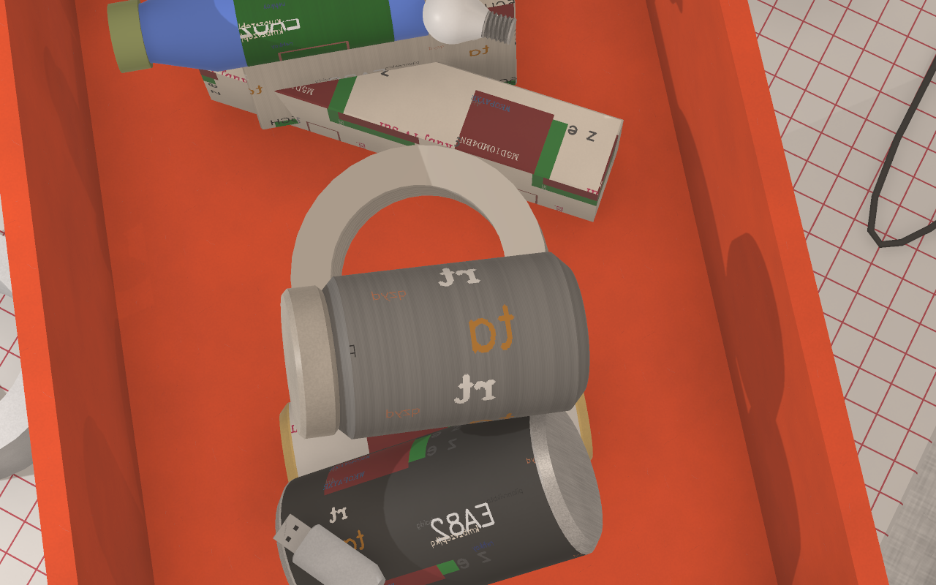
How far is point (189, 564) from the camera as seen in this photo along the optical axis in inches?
32.52

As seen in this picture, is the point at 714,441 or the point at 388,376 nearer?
the point at 388,376

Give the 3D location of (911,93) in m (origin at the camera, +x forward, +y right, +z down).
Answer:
(0.883, 0.216, -0.097)

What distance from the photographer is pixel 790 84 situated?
88.6cm

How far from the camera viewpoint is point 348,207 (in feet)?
2.569

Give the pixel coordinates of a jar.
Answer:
(435, 346)

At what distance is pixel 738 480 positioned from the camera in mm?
833

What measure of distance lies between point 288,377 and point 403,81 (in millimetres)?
189

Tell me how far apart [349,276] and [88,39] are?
27.6 centimetres

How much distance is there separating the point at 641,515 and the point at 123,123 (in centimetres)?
31.3

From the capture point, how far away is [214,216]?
2.851ft

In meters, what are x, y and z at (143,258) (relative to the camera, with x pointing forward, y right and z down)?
(0.864, -0.155, -0.016)

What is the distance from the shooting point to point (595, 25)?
892 millimetres

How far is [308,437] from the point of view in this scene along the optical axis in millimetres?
687

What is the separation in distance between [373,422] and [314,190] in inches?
8.68

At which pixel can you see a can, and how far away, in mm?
(457, 503), 711 mm

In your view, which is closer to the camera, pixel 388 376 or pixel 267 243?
pixel 388 376

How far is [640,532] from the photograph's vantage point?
2.713 ft

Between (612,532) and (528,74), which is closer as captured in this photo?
(612,532)
